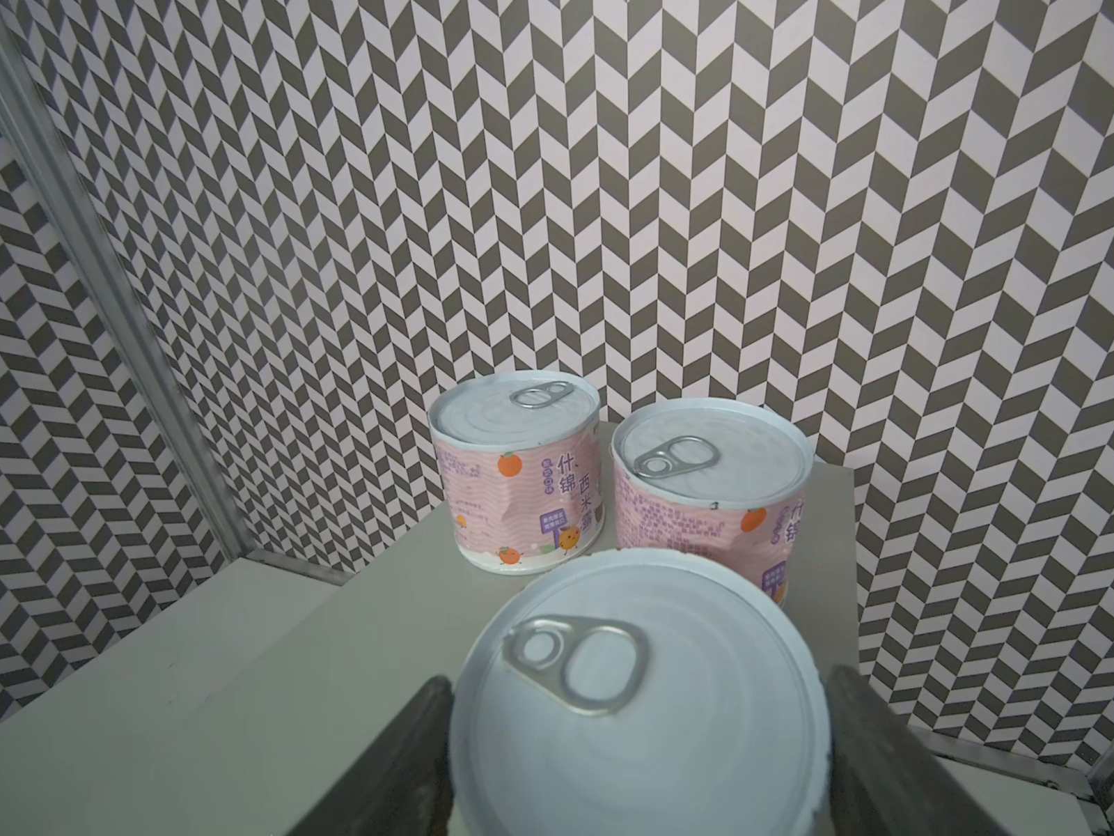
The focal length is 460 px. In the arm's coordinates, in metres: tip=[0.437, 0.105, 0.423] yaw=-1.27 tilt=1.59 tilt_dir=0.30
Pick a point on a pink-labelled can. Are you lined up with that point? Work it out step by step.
Pink-labelled can: pixel (714, 462)
Where the gripper would land if lowered vertically: (622, 706)
Error right in the picture ~ 0.034 m
Error up in the picture ~ 0.085 m
Picture right, in the arm's axes = (cos(yaw), sin(yaw)) = (cos(-1.27), sin(-1.27)) = (0.296, -0.955)
Picture up, in the arm's axes = (-sin(yaw), cos(yaw)) = (0.955, 0.296)
Move = error right * picture right + error up * picture up = 0.034 * (0.296, -0.955) + 0.085 * (0.955, 0.296) = (0.091, -0.007) m
Target = tip + move = (0.437, 0.105) + (0.091, -0.007) = (0.528, 0.098) m
Distance to move = sqrt(0.091**2 + (-0.007)**2) = 0.091 m
Lined up (within 0.02 m)? 0.091 >= 0.02, so no
